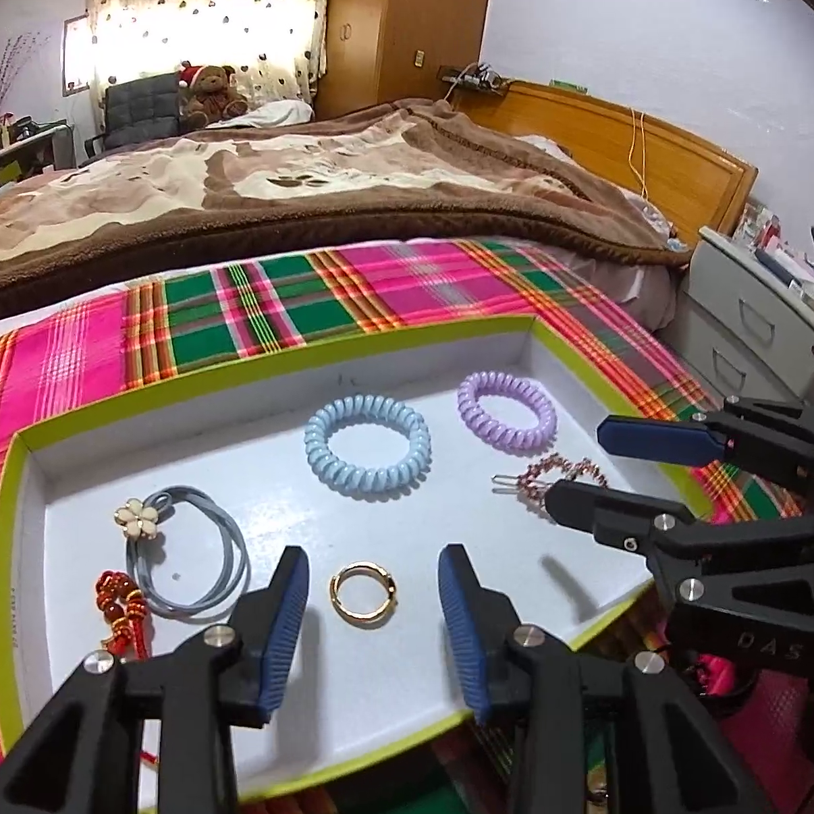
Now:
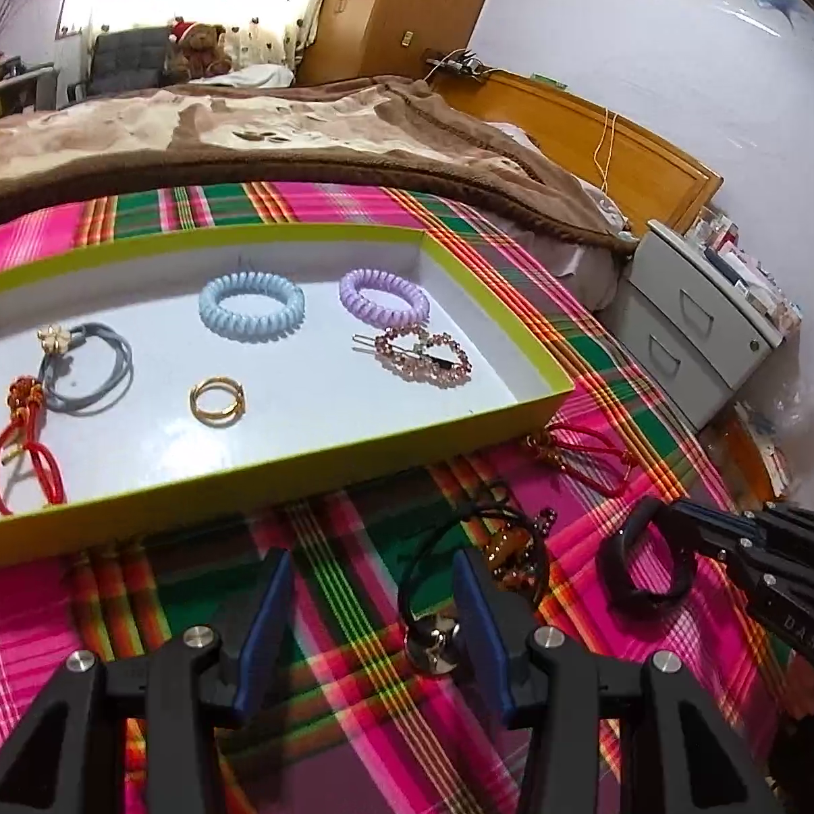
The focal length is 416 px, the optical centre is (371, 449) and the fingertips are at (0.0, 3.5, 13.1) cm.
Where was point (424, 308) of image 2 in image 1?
[552, 419]
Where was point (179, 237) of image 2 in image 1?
[265, 360]
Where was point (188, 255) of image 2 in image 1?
[279, 381]
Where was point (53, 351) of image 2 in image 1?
[140, 538]
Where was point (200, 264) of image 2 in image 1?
[294, 390]
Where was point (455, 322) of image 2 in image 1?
[584, 430]
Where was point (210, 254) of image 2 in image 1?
[306, 376]
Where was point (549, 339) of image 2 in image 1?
[663, 422]
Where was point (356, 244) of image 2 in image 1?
[465, 342]
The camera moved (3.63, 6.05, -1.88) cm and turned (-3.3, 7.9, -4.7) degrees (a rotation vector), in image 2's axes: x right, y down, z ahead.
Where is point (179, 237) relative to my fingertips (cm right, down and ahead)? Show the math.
Same point in image 1: (265, 360)
Lens distortion: too large to triangulate
Depth by eye ≈ 18.3 cm
Right of the camera ≈ -10.2 cm
Down from the camera ≈ -11.3 cm
Offset = (right, down, depth) - fingertips = (-10.2, -11.3, 18.3) - (0.0, 3.5, 13.1) = (-10.2, -14.8, 5.2) cm
Between the fingers? no
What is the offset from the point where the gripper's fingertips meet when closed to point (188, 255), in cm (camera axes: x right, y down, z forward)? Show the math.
Same point in image 1: (279, 381)
Lens distortion: too large to triangulate
Depth by eye ≈ 19.2 cm
Right of the camera ≈ -9.9 cm
Down from the camera ≈ -10.6 cm
Offset = (right, down, depth) - fingertips = (-9.9, -10.6, 19.2) - (0.0, 3.5, 13.1) = (-9.9, -14.1, 6.1) cm
Between the fingers? no
